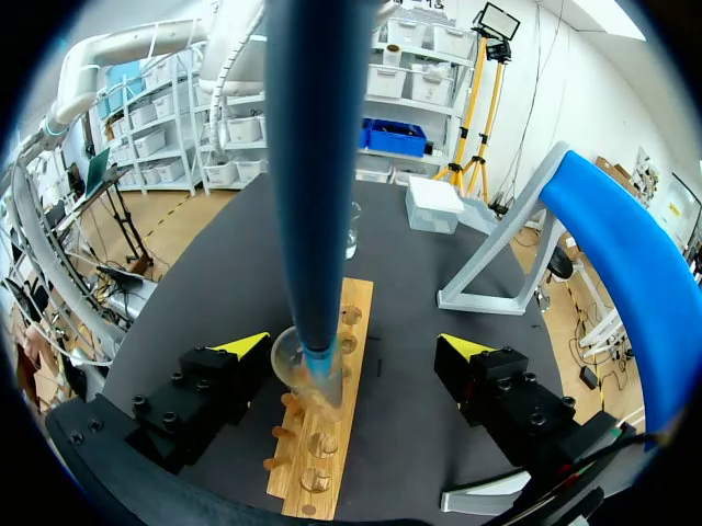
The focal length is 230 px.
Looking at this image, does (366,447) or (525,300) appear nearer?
(366,447)

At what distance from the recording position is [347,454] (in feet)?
0.563

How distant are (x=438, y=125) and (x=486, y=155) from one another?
577 mm

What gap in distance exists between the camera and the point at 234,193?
6.863 feet

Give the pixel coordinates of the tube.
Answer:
(304, 374)

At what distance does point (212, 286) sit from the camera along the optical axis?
1.048ft

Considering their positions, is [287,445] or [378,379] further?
[378,379]

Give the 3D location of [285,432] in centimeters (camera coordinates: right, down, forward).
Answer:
(-5.6, 14.1, 13.9)

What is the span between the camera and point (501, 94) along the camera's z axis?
4.711 feet

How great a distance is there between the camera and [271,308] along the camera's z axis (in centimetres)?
30.6

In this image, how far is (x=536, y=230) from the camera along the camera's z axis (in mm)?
2048

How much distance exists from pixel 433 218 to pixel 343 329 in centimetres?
33.0

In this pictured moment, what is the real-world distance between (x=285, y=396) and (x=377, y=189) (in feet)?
1.770

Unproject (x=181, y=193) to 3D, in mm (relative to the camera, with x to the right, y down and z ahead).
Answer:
(-2092, -753, 2131)

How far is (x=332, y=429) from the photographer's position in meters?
0.133

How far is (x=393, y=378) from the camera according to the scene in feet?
0.799

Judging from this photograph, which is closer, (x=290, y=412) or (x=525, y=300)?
(x=290, y=412)
